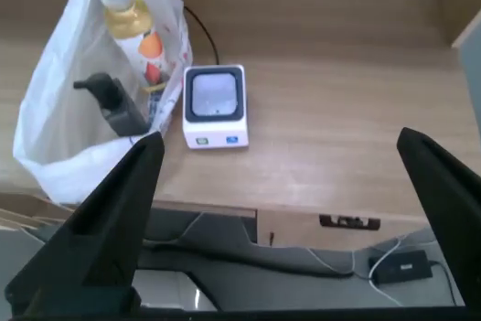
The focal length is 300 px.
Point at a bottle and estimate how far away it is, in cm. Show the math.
Pixel: (127, 16)
Opposite edges: (120, 45), (155, 30)
Span in pixels = √((155 - 120)² + (45 - 30)²) = 38 px
Actual span ≈ 5.5 cm
Depth = focal length × actual span / span in pixels = 300 × 5.5 / 38 = 43.4 cm
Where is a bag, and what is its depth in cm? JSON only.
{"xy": [69, 147], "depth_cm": 42.4}
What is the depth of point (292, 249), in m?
1.14
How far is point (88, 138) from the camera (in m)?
0.47
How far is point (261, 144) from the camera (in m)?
0.49
